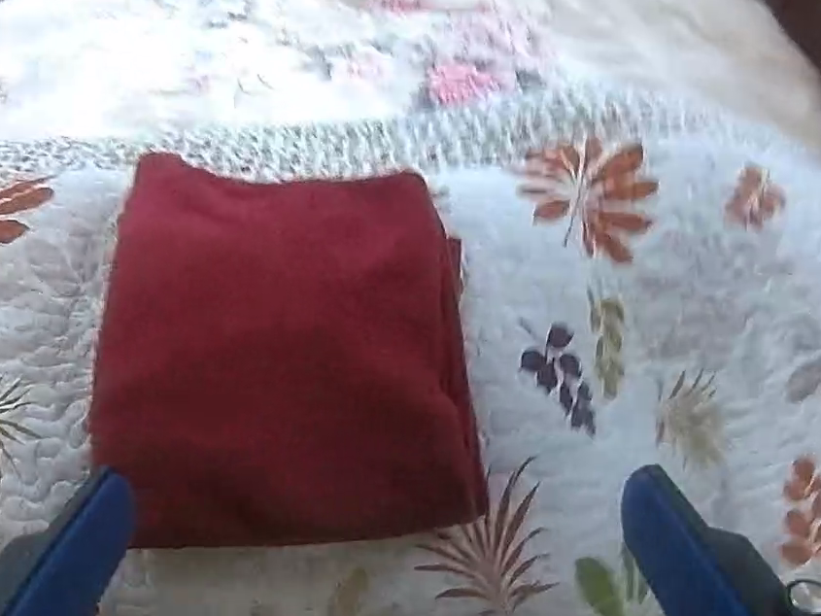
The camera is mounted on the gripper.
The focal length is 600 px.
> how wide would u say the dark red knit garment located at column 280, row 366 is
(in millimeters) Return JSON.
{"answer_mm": 232}
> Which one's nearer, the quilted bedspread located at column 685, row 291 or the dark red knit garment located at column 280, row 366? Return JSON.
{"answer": "dark red knit garment"}
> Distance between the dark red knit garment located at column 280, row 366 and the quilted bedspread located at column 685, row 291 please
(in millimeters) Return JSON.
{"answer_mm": 402}
